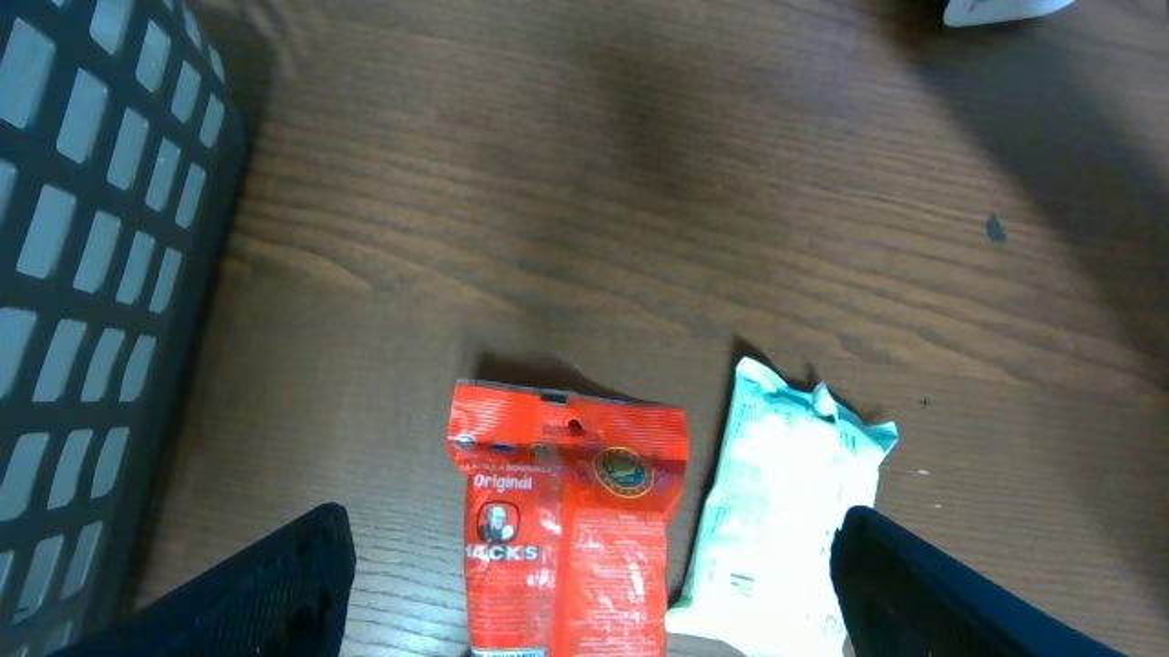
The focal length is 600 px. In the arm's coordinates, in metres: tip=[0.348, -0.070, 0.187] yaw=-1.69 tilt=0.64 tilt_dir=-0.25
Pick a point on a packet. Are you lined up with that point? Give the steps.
Packet: pixel (570, 458)
Spot straight below the gripper: (548, 475)
Gap right in the image ≈ 0.009 m
Gap up in the image ≈ 0.006 m
Image right, in the arm's axes = (cos(yaw), sin(yaw)) = (cos(-1.69), sin(-1.69)) = (-0.119, -0.993)
Image up, in the arm's axes = (-sin(yaw), cos(yaw)) = (0.993, -0.119)
Move = gap right × image right + gap up × image up = 0.009 × (-0.119, -0.993) + 0.006 × (0.993, -0.119) = (0.005, -0.010) m
Target = tip + move = (0.348, -0.070) + (0.005, -0.010) = (0.353, -0.080) m
Distance to move = √(0.005² + (-0.010)²) = 0.011 m
Lined up (within 0.02 m)? 0.011 < 0.02, so yes
